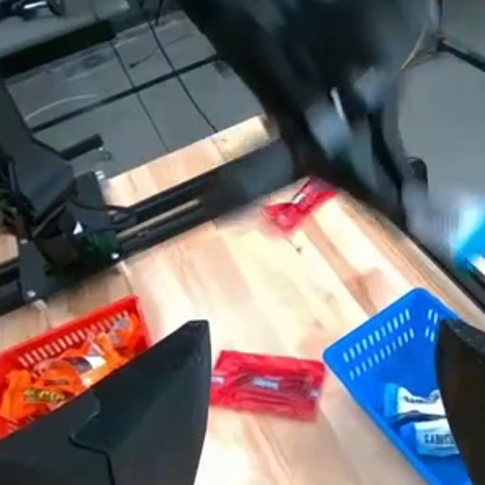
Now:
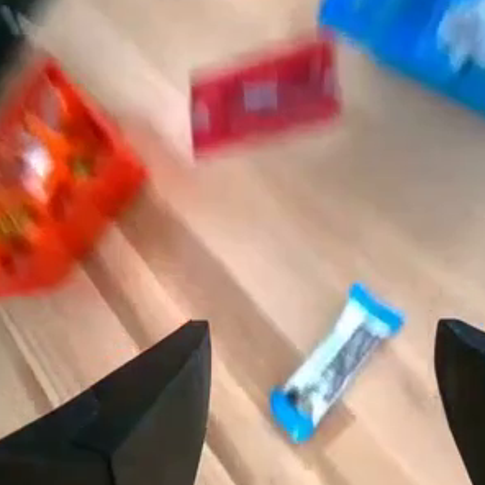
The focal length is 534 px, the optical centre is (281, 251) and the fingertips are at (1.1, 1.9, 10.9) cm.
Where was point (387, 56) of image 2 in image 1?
[356, 399]
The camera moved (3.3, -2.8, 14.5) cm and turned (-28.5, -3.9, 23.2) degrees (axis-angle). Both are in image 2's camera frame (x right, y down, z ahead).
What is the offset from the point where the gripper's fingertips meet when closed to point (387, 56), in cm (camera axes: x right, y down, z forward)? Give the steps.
Same point in image 1: (356, 399)
Lens distortion: small, but the parallax is too slight for a reliable depth
Depth ≈ 30.2 cm
Right of the camera = (x - centre x) · depth / focal length = (387 - 281) · 30.2 / 534 = 6.0 cm
Down from the camera = (y - centre y) · depth / focal length = (56 - 251) · 30.2 / 534 = -11.0 cm
Offset = (right, down, depth) - fingertips = (6.0, -11.0, 30.2) - (1.1, 1.9, 10.9) = (4.9, -12.9, 19.3) cm
Between the fingers? no
